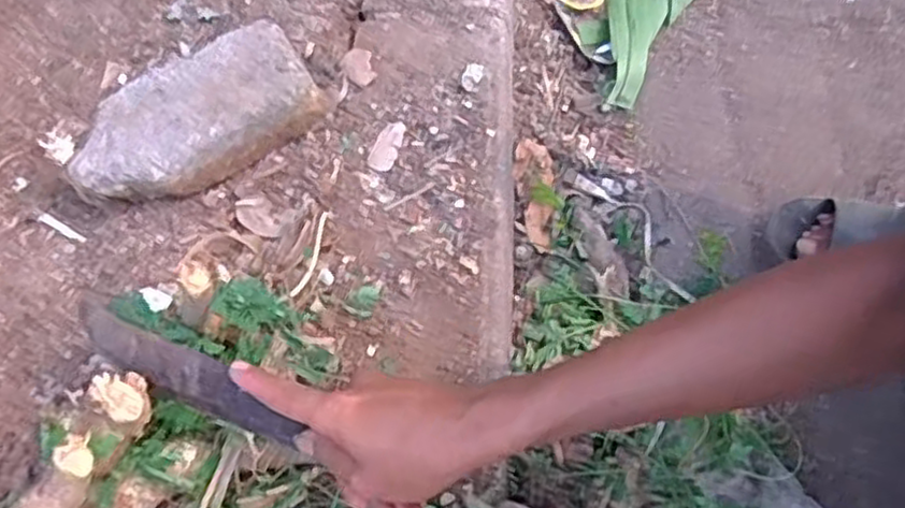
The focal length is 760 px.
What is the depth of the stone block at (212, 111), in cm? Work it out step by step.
Endpoints: (75, 187), (303, 61)
Physical size ≈ 22.6 cm
Size in pixels = √((303 - 75)² + (187 - 61)²) = 260 px
Depth = focal length × physical size / size in pixels = 760 × 22.6 / 260 = 66.1 cm
